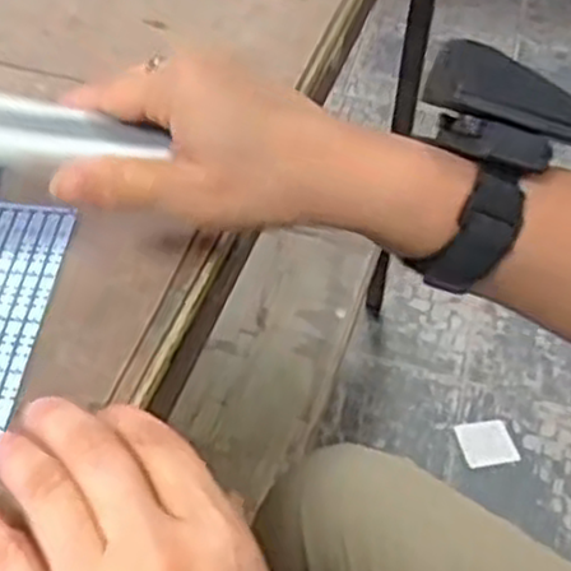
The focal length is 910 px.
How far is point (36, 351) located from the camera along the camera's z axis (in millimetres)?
368

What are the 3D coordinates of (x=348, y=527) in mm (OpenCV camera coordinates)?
(37, 144, 567)

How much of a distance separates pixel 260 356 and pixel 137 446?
728 mm

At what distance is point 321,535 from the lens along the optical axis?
57.3 cm

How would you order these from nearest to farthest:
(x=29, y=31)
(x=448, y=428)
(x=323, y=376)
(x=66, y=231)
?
1. (x=66, y=231)
2. (x=29, y=31)
3. (x=323, y=376)
4. (x=448, y=428)

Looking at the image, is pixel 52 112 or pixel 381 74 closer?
pixel 52 112

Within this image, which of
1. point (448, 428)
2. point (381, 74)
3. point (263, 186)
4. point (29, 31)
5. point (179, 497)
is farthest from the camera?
point (381, 74)

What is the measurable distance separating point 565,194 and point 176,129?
164 millimetres

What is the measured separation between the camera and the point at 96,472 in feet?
0.902

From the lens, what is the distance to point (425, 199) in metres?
0.361

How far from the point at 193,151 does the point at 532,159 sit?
13.4cm

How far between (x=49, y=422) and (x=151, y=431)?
0.110ft

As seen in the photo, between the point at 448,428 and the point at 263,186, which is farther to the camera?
the point at 448,428

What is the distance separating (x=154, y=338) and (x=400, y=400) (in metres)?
0.972

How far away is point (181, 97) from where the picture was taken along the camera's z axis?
13.72 inches

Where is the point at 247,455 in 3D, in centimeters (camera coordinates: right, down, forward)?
(-4.0, 17.1, 93.7)

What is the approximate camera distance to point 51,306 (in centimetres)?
38.2

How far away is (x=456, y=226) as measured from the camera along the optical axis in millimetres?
367

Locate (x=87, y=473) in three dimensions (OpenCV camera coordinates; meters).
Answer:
(-0.060, 0.057, 0.275)

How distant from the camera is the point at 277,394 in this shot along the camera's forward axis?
0.992 metres

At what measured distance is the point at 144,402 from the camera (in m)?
0.368

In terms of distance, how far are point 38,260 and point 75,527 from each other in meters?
0.163
